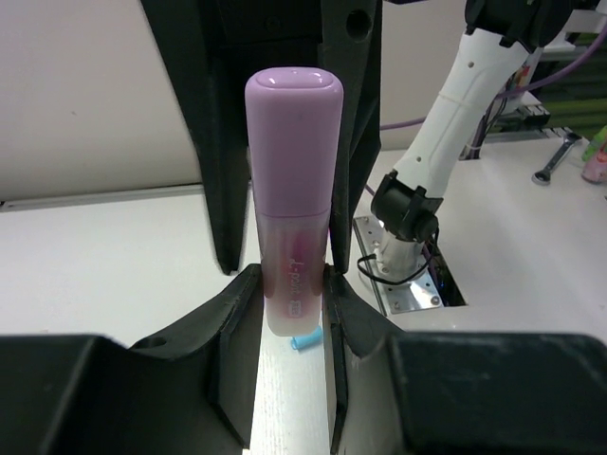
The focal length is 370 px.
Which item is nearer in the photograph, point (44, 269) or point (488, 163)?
point (44, 269)

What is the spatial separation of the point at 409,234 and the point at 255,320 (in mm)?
396

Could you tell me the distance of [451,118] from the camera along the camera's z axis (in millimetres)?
430

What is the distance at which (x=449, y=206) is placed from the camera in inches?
27.63

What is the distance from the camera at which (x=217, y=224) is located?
0.420 ft

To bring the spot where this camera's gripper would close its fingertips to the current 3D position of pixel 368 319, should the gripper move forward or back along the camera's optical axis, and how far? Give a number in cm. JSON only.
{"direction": "back", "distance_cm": 6.0}

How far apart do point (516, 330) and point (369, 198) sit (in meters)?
0.33

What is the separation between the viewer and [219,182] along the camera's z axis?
12.6 cm

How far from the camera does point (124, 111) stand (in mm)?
665

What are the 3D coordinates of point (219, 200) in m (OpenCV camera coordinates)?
(-0.030, -0.011, 0.127)

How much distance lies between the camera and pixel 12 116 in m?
0.64

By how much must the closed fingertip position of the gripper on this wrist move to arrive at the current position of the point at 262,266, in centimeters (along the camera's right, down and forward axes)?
(-1.1, -0.3, -0.7)

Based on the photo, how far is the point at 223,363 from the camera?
0.261 feet

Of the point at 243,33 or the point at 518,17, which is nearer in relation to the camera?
the point at 243,33

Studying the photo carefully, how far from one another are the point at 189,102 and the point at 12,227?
28.47 inches

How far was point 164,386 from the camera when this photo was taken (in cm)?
5.0

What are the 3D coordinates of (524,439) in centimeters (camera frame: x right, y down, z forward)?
(1.7, 1.6, 2.9)

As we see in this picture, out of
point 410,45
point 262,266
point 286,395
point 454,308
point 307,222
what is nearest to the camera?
point 307,222

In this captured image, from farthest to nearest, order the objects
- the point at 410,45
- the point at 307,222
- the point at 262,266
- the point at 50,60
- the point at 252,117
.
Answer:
the point at 410,45 > the point at 50,60 > the point at 262,266 > the point at 307,222 > the point at 252,117

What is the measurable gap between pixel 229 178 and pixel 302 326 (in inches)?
2.88

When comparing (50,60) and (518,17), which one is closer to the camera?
(518,17)

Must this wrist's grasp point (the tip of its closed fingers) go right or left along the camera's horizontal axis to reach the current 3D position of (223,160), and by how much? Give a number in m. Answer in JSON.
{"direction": "left", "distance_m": 0.022}

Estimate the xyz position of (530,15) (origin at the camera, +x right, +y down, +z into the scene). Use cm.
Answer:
(22.3, -21.5, 36.4)

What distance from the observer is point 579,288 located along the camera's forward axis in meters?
0.57

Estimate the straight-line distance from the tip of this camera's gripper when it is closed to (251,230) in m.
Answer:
0.52

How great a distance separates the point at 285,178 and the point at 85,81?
2.208 feet

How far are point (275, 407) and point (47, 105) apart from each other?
0.63 m
